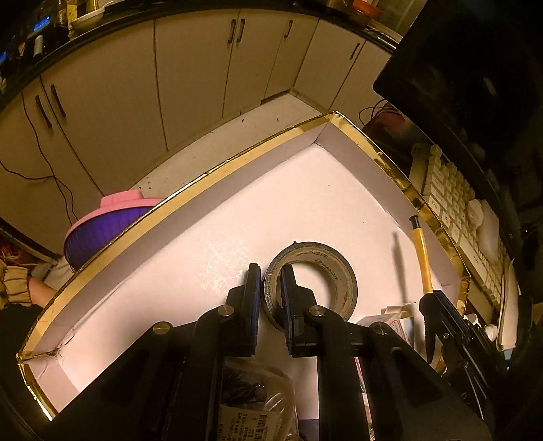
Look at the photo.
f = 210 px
(1) Does the surface at <136, 315> or the tape roll near <316, 271> sit farther from the camera? Answer in a sentence.
Solution: The tape roll near <316, 271>, it's more distant.
(2) Depth of the surface at <373, 64> from the viewer? Answer in a sentence.
Solution: It's about 0.918m away.
(3) For the surface at <140, 100> and the surface at <143, 182>, whose distance to the camera is larger? Tell me briefly.
Solution: the surface at <143, 182>
(4) Find the distance between the surface at <373, 77> and the camera. Answer in a sentence.
Solution: That's 0.989m.
(5) Could you estimate how far the surface at <233, 196> is from the camera? Answer in a sentence.
Solution: It's about 0.143m away.
(6) Estimate the camera's range to the surface at <121, 131>. Tell me briefly.
Solution: Around 0.583m.
(7) How far apart, point to point, are the tape roll near <316, 271> and the surface at <136, 315>? Tell me briefly.
Solution: Estimated: 0.119m.
